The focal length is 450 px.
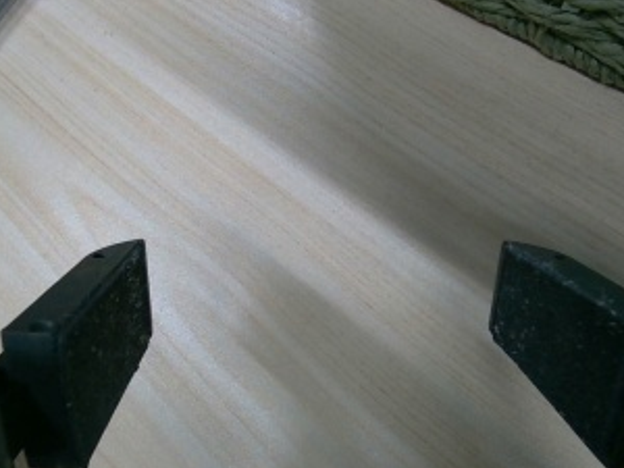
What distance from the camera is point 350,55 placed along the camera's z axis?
13.4 cm

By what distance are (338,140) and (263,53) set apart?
38 millimetres

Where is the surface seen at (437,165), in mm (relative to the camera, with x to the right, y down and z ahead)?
(34, -18, 124)

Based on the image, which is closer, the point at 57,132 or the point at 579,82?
the point at 579,82

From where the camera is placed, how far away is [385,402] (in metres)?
0.116

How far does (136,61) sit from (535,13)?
11.8 centimetres

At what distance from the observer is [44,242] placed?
0.465 feet

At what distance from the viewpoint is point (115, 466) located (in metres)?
0.125

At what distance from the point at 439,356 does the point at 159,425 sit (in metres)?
0.079

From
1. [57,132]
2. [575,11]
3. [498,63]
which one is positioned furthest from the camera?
[57,132]

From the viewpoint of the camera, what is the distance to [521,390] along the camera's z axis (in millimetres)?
111

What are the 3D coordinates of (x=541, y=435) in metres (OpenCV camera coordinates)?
(0.053, 0.047, 0.109)

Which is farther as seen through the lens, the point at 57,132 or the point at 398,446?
the point at 57,132

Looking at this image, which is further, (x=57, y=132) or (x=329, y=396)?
(x=57, y=132)

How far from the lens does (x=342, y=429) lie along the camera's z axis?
116 mm

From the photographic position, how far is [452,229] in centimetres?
12.0

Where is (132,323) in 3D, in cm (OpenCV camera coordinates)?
(-3.5, 1.7, 8.5)

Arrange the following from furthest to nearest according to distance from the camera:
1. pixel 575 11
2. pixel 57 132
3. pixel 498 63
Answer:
pixel 57 132
pixel 498 63
pixel 575 11

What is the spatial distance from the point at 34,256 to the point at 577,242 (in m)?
0.158

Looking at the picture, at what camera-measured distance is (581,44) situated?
11.2 cm

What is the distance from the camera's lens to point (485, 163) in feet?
0.400

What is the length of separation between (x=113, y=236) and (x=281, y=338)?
6.2 cm

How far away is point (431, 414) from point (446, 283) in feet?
0.107
